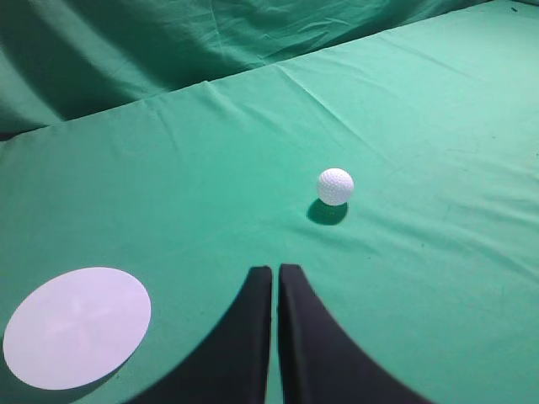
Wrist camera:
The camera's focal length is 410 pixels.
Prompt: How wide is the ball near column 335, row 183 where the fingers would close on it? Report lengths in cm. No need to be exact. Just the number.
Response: 4

